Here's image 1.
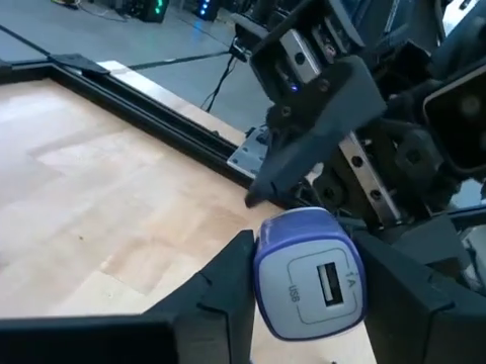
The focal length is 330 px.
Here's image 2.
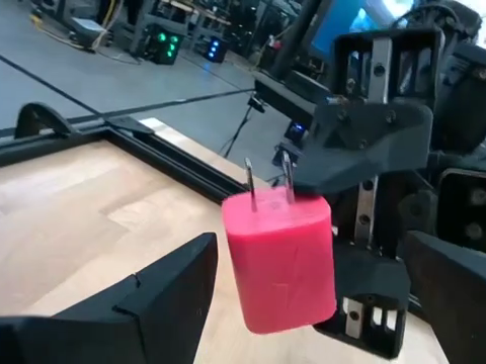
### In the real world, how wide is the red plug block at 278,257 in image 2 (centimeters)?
approx. 3 cm

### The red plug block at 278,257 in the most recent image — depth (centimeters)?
approx. 10 cm

